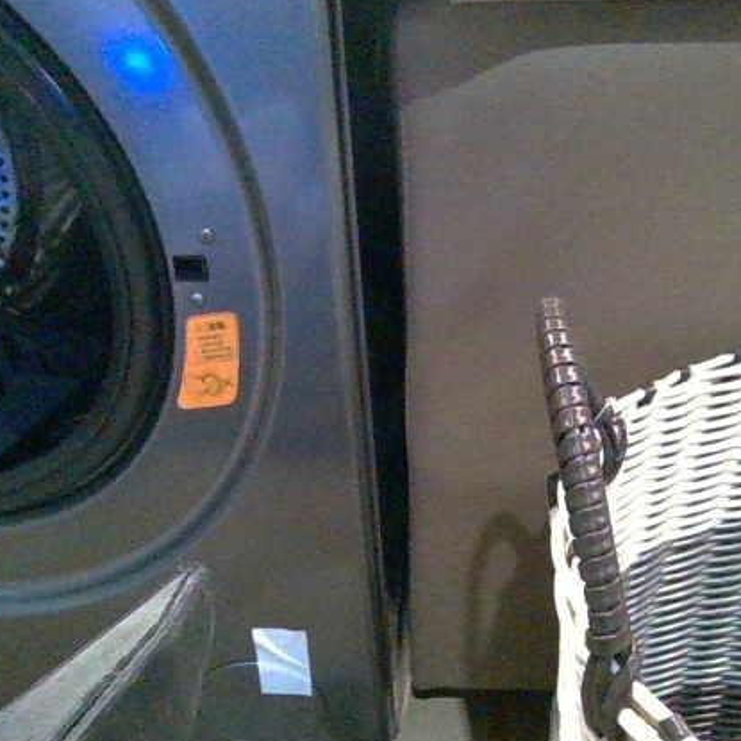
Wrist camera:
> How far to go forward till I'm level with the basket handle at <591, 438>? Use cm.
Looks like 10.0 centimetres.
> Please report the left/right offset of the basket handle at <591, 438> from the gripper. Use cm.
Close to 3.8 centimetres to the right.
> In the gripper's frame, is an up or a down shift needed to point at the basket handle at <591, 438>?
Move the gripper down.
